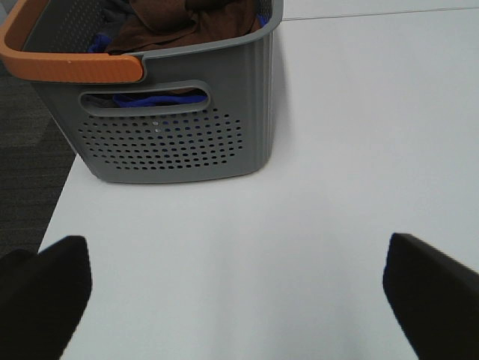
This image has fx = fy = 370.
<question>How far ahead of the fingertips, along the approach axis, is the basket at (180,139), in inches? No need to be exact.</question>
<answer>11</answer>
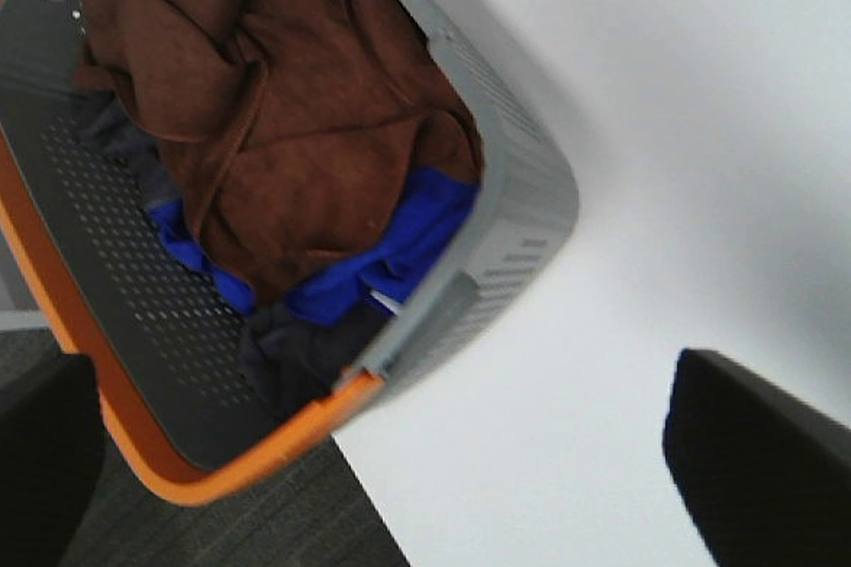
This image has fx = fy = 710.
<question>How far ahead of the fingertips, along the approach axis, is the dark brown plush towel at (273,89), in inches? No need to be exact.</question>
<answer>15</answer>
